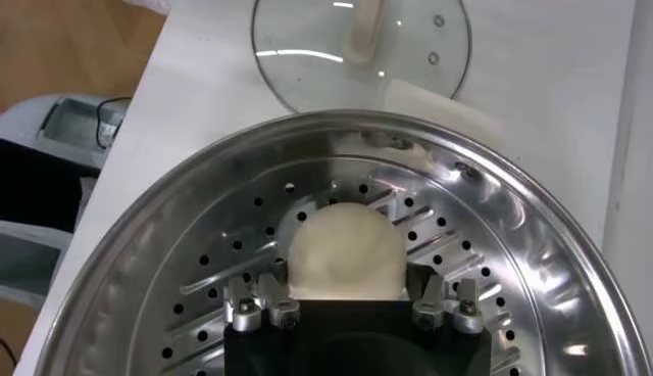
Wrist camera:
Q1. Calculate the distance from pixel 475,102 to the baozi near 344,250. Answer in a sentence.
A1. Between pixel 475,102 and the baozi near 344,250, the distance is 30.8 centimetres.

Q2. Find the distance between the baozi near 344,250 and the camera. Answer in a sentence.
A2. The scene depth at the baozi near 344,250 is 22.8 centimetres.

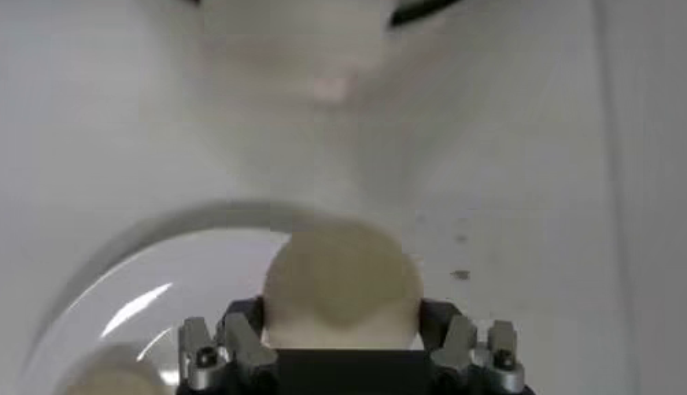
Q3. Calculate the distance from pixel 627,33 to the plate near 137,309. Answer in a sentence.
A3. Between pixel 627,33 and the plate near 137,309, the distance is 48.2 centimetres.

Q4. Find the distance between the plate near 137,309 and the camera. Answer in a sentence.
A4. The scene depth at the plate near 137,309 is 34.9 centimetres.

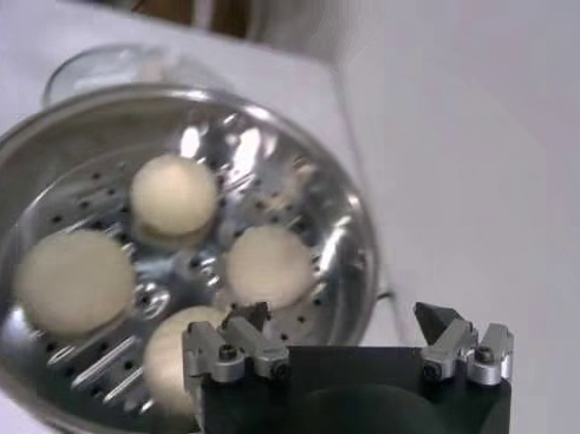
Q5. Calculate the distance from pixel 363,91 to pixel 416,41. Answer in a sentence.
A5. Between pixel 363,91 and pixel 416,41, the distance is 16.9 centimetres.

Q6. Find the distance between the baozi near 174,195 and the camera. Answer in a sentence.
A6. The scene depth at the baozi near 174,195 is 34.7 centimetres.

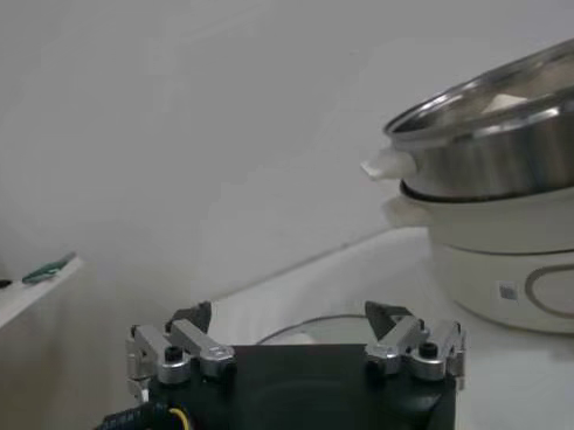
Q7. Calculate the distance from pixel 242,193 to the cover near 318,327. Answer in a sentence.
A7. Between pixel 242,193 and the cover near 318,327, the distance is 31.0 centimetres.

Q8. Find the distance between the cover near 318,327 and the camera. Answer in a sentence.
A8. The scene depth at the cover near 318,327 is 52.7 centimetres.

